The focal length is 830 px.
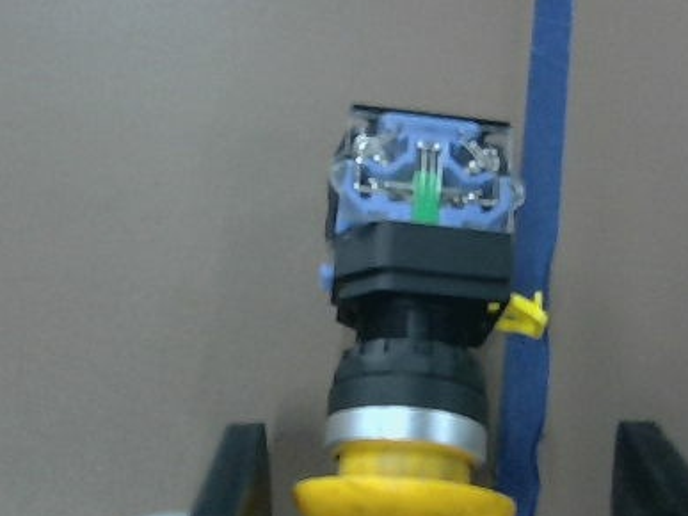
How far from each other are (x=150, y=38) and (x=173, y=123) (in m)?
0.024

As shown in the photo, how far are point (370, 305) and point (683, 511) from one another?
6.3 cm

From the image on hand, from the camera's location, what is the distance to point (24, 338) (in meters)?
0.170

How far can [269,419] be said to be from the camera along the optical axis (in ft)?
0.549

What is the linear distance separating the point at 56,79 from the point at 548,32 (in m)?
0.118

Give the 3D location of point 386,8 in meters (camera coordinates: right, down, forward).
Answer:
(0.011, -0.061, 0.205)

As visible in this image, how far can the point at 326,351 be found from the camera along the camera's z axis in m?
0.173

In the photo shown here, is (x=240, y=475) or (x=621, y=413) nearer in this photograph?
(x=240, y=475)

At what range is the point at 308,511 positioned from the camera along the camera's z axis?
0.451ft

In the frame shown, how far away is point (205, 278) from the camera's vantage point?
0.177 metres

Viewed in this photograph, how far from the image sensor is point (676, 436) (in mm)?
170

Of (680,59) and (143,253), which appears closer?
(143,253)

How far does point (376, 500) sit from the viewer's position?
0.131 meters

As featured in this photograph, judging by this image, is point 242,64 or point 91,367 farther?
point 242,64

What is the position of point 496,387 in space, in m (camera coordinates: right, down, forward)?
(0.032, 0.027, 0.172)

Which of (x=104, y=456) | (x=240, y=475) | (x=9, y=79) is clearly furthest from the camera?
(x=9, y=79)

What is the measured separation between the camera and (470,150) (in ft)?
0.525

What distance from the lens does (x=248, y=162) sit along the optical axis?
0.188 metres

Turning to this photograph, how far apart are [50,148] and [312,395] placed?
0.261 ft

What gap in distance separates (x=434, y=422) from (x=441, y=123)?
0.191 ft

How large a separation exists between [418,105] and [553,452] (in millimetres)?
84

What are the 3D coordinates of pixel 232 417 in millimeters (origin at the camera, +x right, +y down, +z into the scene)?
(-22, 32, 167)

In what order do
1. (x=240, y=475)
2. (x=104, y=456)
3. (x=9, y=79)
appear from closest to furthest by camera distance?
(x=240, y=475) → (x=104, y=456) → (x=9, y=79)
